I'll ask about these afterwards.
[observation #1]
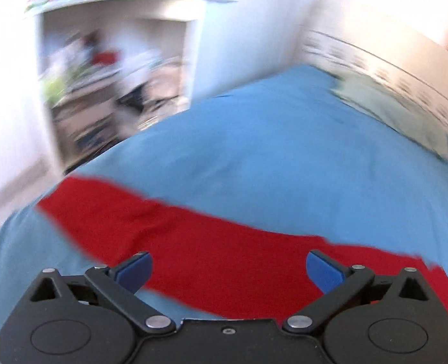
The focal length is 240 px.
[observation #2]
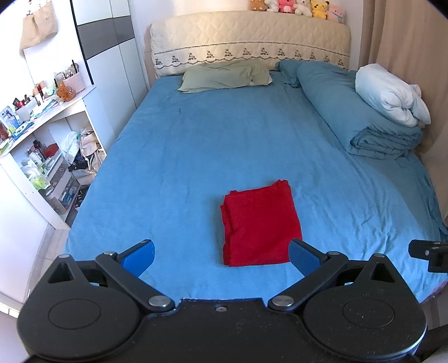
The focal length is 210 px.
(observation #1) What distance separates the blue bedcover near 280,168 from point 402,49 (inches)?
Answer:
49.8
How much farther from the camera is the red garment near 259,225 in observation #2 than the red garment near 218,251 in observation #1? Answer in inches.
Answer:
11.8
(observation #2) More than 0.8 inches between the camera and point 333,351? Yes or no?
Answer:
yes
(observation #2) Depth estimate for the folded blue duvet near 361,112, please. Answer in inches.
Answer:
27.1
